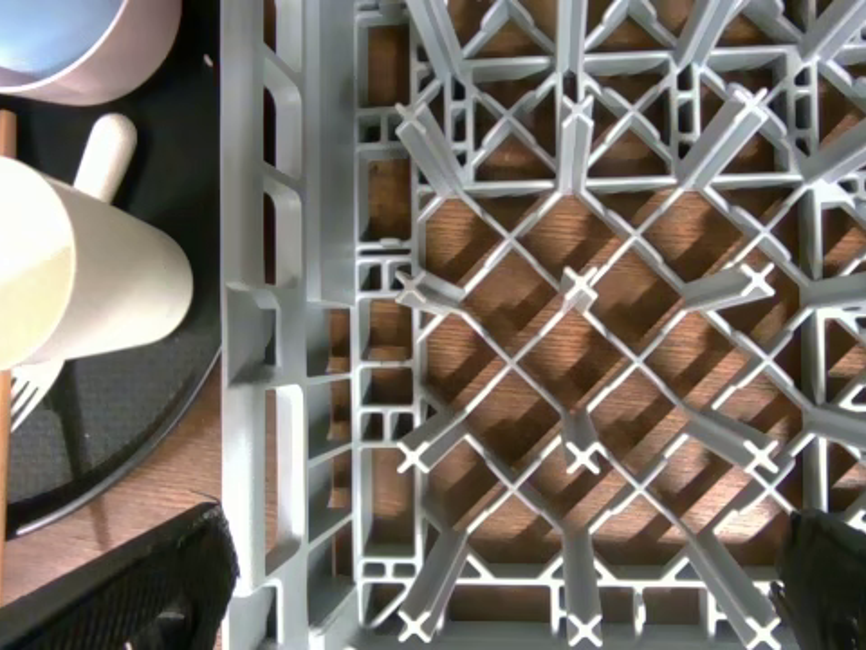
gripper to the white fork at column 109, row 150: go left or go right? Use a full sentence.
From the hand's current position, the white fork at column 109, row 150 is to the left.
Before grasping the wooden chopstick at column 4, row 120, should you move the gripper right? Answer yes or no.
No
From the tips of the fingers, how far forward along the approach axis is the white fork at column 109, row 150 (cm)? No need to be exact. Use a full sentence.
The fingertips would draw level with the white fork at column 109, row 150 after a forward move of 22 cm.
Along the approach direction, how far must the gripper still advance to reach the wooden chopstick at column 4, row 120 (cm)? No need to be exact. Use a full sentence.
Counting only the direction the gripper points, the wooden chopstick at column 4, row 120 is ahead of the jaw tips by 24 cm.
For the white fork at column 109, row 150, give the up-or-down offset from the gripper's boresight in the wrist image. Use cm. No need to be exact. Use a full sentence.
In the eye-in-hand camera, the up/down gap between the gripper's aim and the white fork at column 109, row 150 is 3 cm up.
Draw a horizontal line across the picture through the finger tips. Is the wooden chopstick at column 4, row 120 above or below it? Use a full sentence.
In the picture, the wooden chopstick at column 4, row 120 is above the finger tips.
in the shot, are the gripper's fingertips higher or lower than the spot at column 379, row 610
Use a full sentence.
The gripper's fingertips are higher in the shot.
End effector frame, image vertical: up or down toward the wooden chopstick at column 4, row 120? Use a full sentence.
Going by the hand-eye camera, the hand must shift toward the wooden chopstick at column 4, row 120 up.
